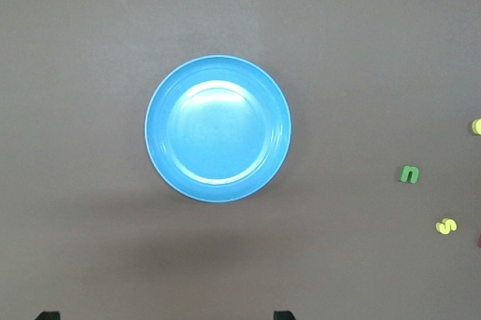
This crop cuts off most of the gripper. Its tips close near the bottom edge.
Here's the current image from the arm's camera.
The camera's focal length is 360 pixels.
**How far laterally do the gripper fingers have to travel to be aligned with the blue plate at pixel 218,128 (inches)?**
right by 1.9 in

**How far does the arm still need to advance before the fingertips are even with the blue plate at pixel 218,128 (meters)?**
0.354 m

